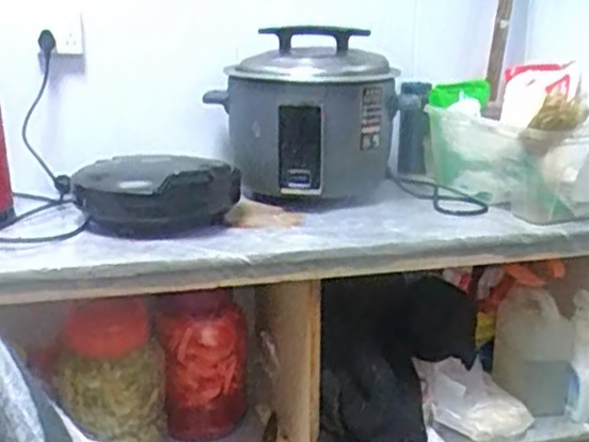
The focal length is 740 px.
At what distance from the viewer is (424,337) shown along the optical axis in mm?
1381

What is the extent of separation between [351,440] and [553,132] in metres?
0.598

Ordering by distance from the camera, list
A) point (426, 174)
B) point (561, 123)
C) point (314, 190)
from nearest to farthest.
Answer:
point (561, 123) → point (314, 190) → point (426, 174)

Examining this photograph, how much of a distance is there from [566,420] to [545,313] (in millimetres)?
211

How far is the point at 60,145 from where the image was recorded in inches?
66.80

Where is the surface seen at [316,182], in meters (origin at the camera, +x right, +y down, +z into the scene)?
(0.039, -0.070, 1.326)

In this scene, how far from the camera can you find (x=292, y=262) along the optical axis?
1105 mm

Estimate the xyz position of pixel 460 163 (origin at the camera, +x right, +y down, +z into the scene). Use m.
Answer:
(0.320, -0.110, 1.434)

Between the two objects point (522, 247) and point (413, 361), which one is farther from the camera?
point (413, 361)

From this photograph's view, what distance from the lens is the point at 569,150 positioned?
46.15 inches

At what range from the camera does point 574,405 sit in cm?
141.1

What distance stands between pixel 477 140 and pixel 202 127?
1.762 feet

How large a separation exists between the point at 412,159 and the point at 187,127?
47.6 centimetres

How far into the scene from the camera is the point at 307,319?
124.0cm

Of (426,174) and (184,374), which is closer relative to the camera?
(184,374)

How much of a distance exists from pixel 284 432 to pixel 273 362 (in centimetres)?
13.1

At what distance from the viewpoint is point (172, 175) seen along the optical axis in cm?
114.5

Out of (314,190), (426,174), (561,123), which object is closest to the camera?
(561,123)

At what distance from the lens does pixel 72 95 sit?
5.686 ft

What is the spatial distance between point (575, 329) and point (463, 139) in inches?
16.04

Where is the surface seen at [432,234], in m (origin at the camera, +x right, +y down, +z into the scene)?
(0.220, 0.021, 1.185)

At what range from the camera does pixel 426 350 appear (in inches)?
54.44

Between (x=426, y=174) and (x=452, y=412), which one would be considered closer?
(x=452, y=412)
